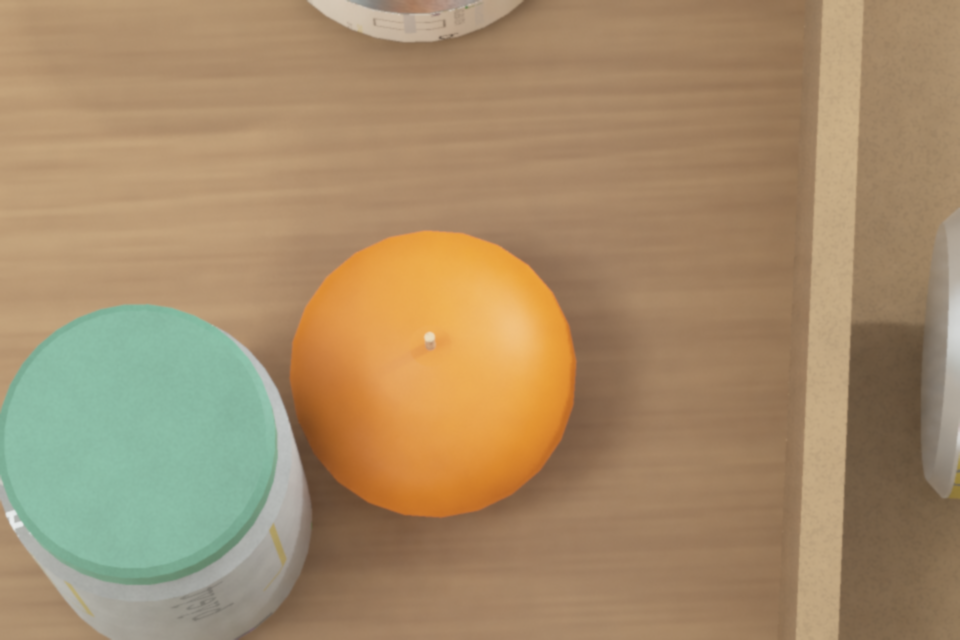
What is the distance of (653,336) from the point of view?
1.04 metres

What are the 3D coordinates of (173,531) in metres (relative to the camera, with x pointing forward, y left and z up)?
(0.913, 0.071, -0.049)

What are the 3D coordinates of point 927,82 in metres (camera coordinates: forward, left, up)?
(1.057, -0.120, 0.064)

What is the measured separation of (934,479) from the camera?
992 mm

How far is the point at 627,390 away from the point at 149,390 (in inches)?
6.64

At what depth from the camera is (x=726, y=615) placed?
3.375ft

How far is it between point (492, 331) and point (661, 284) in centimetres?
8.4

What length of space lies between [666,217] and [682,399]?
50 mm

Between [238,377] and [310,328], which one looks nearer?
[238,377]

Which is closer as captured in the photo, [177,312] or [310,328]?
[177,312]

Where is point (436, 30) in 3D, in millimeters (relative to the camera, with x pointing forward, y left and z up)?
(1049, 12, 77)

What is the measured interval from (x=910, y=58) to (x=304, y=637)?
8.86 inches

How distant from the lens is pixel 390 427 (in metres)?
0.98

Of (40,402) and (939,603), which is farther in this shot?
(939,603)

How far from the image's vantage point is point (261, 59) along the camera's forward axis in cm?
106.3

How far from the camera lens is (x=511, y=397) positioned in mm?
979

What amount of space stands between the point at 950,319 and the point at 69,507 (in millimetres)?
223

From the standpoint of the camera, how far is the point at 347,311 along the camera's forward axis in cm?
98.4

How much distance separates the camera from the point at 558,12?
1065 mm

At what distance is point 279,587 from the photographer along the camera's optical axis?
1.00 m
